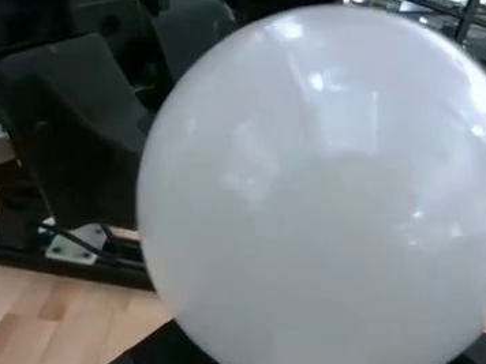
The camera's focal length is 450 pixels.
(1) How big is the gap between the gripper tips and the bulb? Tell me briefly.
Solution: About 0.055 m straight-line.
